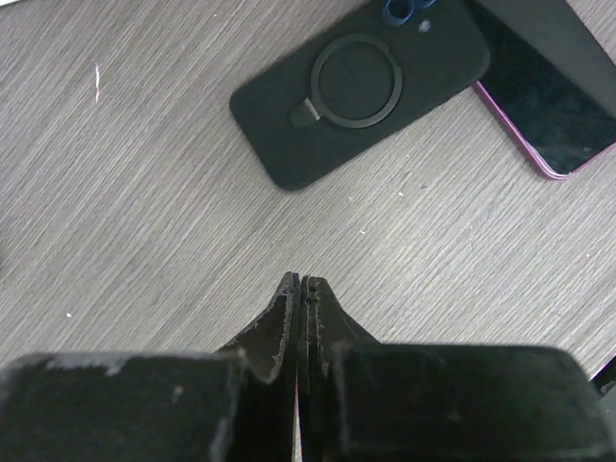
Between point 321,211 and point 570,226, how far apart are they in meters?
0.16

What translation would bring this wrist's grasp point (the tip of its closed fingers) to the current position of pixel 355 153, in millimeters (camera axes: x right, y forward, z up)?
(30, 107, 66)

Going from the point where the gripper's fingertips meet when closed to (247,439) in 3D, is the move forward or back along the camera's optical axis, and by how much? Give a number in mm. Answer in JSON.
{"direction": "back", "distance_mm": 108}

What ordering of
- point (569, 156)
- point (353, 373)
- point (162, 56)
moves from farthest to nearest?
1. point (162, 56)
2. point (569, 156)
3. point (353, 373)

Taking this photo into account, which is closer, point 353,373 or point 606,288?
point 353,373

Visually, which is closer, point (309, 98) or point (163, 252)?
point (309, 98)

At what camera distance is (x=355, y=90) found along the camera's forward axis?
0.25 meters

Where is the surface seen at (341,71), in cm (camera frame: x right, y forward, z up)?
(2.0, 25.2, 9.7)

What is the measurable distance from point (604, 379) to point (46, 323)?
0.38 m

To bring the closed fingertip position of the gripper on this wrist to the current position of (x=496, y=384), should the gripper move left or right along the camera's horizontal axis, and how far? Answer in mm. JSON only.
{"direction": "right", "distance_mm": 16}

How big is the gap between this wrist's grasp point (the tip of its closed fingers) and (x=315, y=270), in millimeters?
125

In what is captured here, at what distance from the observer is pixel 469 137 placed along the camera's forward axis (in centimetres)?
26.2

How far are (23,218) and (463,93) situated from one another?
0.31 meters

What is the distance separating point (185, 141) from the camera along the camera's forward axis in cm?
27.7

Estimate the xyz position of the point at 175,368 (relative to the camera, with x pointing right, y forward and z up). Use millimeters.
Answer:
(-11, 34, -11)

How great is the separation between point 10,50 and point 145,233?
155 mm

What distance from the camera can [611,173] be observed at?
25.7 centimetres

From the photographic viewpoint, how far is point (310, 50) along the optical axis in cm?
25.5

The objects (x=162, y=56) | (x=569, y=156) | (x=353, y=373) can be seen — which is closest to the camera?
(x=353, y=373)

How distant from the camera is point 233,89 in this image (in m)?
0.27

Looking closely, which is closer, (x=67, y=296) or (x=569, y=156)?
(x=569, y=156)

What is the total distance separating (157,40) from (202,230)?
0.13 metres

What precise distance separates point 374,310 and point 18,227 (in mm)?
251

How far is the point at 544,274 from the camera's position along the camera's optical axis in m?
0.26

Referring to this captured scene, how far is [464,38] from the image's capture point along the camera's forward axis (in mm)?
244

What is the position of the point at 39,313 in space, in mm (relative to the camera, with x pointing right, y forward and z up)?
(-187, 290, -57)

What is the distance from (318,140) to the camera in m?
0.26
